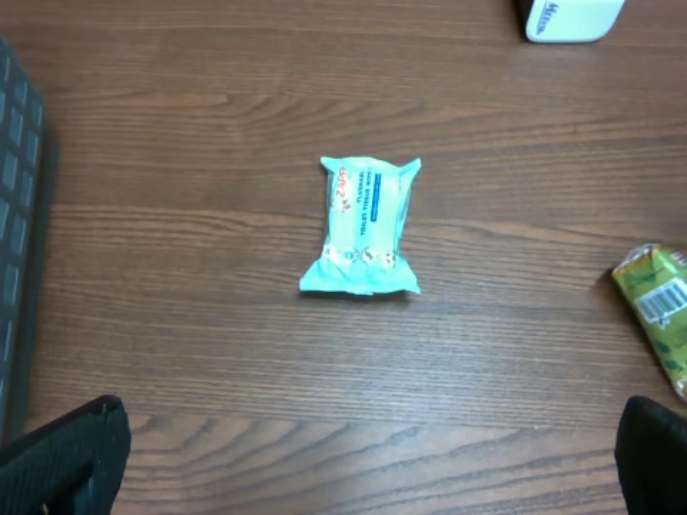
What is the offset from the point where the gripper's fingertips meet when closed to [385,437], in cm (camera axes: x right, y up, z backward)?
(2.6, -8.9, -22.2)

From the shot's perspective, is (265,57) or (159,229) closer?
(159,229)

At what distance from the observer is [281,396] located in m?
0.329

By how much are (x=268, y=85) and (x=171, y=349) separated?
0.257 meters

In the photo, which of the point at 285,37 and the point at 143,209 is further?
the point at 285,37

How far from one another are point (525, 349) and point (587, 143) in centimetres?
20.9

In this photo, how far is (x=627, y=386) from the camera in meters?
0.328

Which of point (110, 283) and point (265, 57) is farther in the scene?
point (265, 57)

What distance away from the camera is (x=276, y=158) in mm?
410

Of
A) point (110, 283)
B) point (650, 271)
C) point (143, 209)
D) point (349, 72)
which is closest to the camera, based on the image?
point (650, 271)

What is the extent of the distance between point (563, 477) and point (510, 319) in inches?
4.42

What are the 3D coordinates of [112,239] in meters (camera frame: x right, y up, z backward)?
(-0.184, 0.014, -0.379)

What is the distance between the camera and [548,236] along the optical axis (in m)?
0.378

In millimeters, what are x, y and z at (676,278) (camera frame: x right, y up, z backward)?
(232, -14, -311)

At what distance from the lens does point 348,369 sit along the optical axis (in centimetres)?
33.5

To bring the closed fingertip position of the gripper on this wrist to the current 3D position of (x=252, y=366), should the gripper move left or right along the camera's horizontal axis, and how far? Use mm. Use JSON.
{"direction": "left", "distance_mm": 68}

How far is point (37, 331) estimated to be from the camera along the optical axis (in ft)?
1.145

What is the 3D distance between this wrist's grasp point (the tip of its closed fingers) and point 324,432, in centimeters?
24.0

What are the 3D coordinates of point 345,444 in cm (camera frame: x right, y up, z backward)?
(0.2, -12.7, -31.5)

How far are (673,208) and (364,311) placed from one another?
0.936ft

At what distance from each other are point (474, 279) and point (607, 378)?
0.393 feet

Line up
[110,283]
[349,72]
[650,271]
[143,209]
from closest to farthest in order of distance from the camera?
1. [650,271]
2. [110,283]
3. [143,209]
4. [349,72]

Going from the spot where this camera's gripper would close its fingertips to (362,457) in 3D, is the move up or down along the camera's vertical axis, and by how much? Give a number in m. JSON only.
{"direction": "down", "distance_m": 0.101}

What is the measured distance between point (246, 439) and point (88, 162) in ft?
0.896

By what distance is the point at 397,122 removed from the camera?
426 mm

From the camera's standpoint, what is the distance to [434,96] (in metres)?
0.437

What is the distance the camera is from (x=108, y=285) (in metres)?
0.363
